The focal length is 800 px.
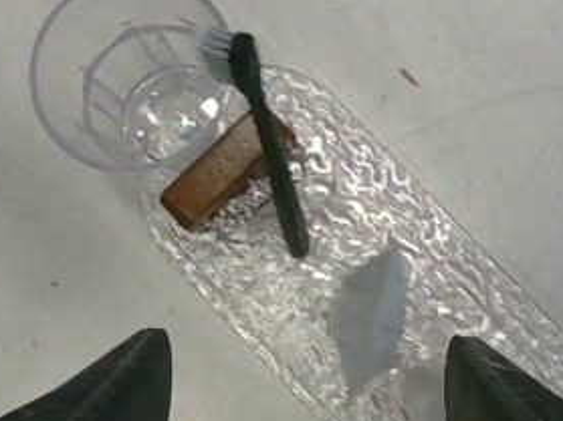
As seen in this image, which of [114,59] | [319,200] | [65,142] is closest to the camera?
[65,142]

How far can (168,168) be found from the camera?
401 millimetres

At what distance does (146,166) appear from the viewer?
40.7cm

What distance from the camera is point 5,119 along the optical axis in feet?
1.39

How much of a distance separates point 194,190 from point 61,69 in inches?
3.04

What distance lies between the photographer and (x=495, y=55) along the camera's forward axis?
405 mm

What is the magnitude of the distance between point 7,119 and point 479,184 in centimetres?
24.5

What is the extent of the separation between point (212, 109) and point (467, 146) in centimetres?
13.0

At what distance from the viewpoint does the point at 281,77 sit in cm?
41.1

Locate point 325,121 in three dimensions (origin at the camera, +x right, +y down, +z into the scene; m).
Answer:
(0.023, -0.045, 0.406)

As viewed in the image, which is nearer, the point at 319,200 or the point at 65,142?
the point at 65,142

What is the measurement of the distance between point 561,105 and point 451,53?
0.204 feet

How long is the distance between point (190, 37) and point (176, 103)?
3.5 centimetres

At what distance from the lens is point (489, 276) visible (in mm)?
390

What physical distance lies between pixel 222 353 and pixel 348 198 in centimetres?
10.0

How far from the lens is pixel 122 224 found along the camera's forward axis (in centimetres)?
41.0

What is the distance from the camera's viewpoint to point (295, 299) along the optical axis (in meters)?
0.40

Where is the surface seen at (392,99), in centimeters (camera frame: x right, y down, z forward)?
(5.7, -5.6, 40.7)

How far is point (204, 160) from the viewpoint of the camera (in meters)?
0.33

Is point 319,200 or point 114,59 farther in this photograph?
point 319,200

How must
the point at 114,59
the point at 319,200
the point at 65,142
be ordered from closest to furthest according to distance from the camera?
the point at 65,142
the point at 114,59
the point at 319,200

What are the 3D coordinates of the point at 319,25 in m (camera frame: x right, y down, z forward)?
(0.020, -0.095, 0.414)
